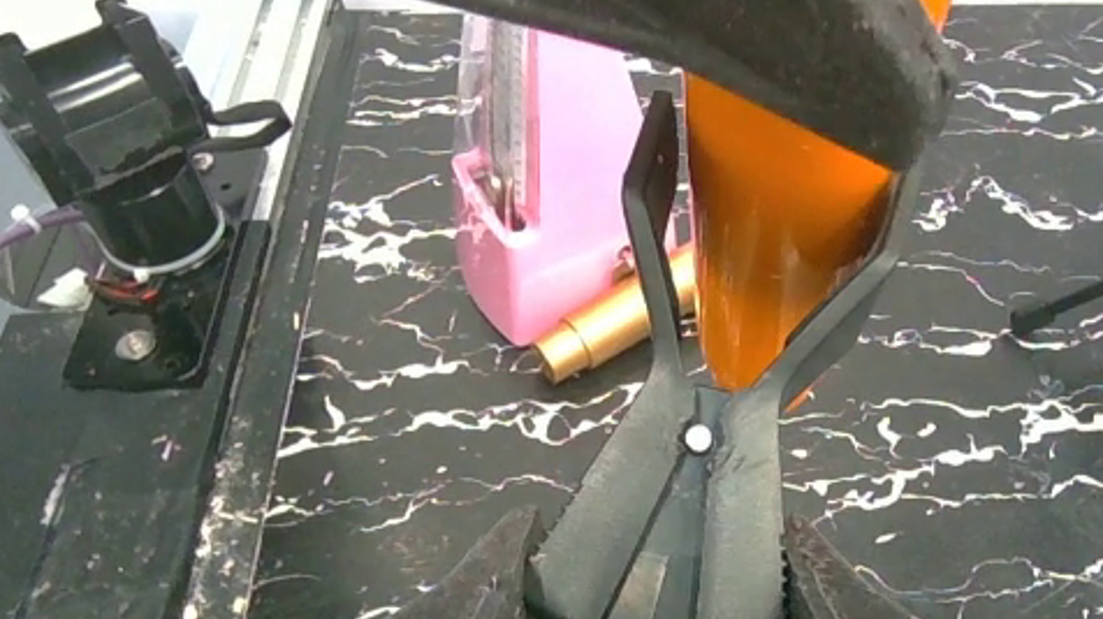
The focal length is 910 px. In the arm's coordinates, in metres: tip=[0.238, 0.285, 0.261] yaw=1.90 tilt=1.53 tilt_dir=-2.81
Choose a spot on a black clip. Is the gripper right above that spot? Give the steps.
Black clip: at (661, 557)
Spot straight below the gripper: (661, 535)
Error right in the picture: about -0.001 m
Error up in the picture: about -0.015 m
Picture right, in the arm's axes = (cos(yaw), sin(yaw)) = (cos(1.90), sin(1.90)) = (-0.323, 0.946)
Picture up, in the arm's axes = (-sin(yaw), cos(yaw)) = (-0.946, -0.323)
Move = error right * picture right + error up * picture up = -0.001 * (-0.323, 0.946) + (-0.015) * (-0.946, -0.323) = (0.015, 0.004) m
Goal = tip + move = (0.238, 0.285) + (0.015, 0.004) = (0.253, 0.289) m
Length of the move = sqrt(0.015^2 + 0.004^2) = 0.016 m
Lined up (within 0.02 m)? 0.016 < 0.02, so yes
